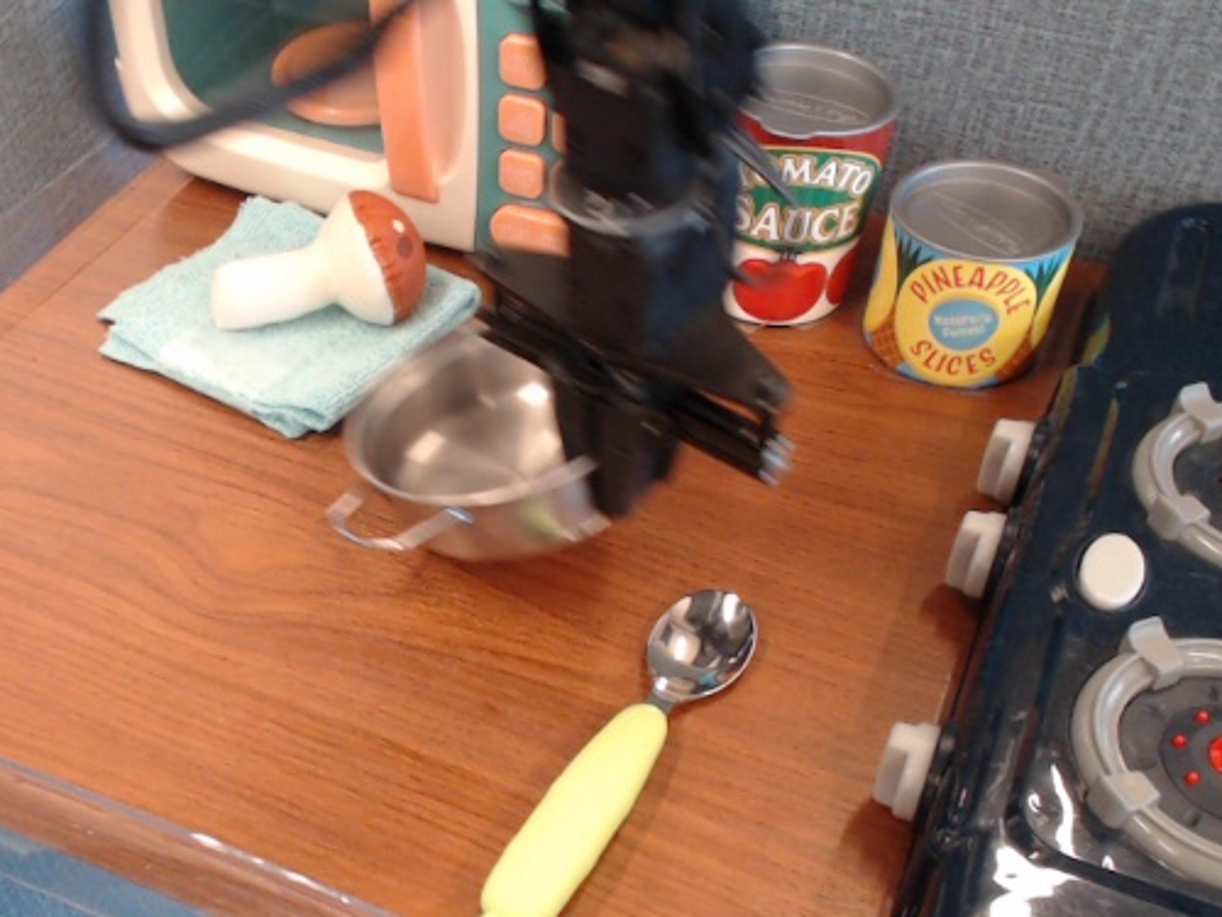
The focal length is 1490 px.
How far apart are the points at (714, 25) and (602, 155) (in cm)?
4.2
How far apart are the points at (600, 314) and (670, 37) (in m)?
0.073
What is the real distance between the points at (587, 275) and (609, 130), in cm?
4.5
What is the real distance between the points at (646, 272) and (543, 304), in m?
0.043
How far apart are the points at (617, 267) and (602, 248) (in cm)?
0.6
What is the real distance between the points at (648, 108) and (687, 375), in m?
0.075
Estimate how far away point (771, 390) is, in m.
0.383
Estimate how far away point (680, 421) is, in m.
0.408
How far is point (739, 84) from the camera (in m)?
0.353
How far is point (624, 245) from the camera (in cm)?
36.9
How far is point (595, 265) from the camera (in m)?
0.381
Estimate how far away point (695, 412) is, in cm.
40.5
